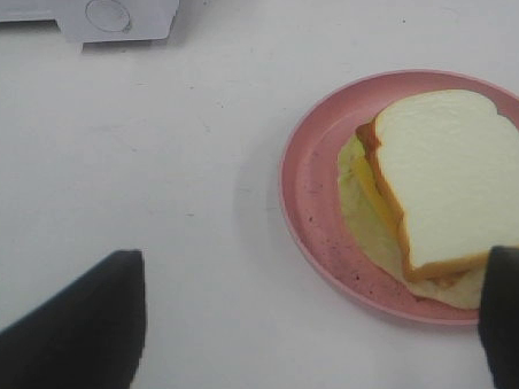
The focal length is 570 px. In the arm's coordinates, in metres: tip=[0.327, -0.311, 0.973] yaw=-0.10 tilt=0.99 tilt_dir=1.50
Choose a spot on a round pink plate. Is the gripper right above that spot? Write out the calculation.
Round pink plate: pixel (314, 186)
Spot straight below the gripper: below the picture
Gap right in the picture ≈ -0.002 m
Gap up in the picture ≈ 0.173 m
Picture right, in the arm's axes = (cos(yaw), sin(yaw)) = (cos(-0.10), sin(-0.10)) = (0.995, -0.100)
Picture up, in the arm's axes = (-sin(yaw), cos(yaw)) = (0.100, 0.995)
Move = gap right · picture right + gap up · picture up = -0.002 · (0.995, -0.100) + 0.173 · (0.100, 0.995) = (0.015, 0.172) m
Target = tip + move = (0.327, -0.311) + (0.015, 0.172) = (0.342, -0.139) m
Distance to move = √(0.015² + 0.172²) = 0.173 m
Lined up (within 0.02 m)? 0.173 ≥ 0.02, so no
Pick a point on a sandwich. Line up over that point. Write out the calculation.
Sandwich: pixel (463, 180)
Spot straight below the gripper: below the picture
Gap right in the picture ≈ 0.093 m
Gap up in the picture ≈ 0.146 m
Picture right, in the arm's axes = (cos(yaw), sin(yaw)) = (cos(-0.10), sin(-0.10)) = (0.995, -0.100)
Picture up, in the arm's axes = (-sin(yaw), cos(yaw)) = (0.100, 0.995)
Move = gap right · picture right + gap up · picture up = 0.093 · (0.995, -0.100) + 0.146 · (0.100, 0.995) = (0.107, 0.136) m
Target = tip + move = (0.327, -0.311) + (0.107, 0.136) = (0.434, -0.175) m
Distance to move = √(0.107² + 0.136²) = 0.173 m
Lined up to begin with (within 0.02 m)? 0.173 ≥ 0.02, so no
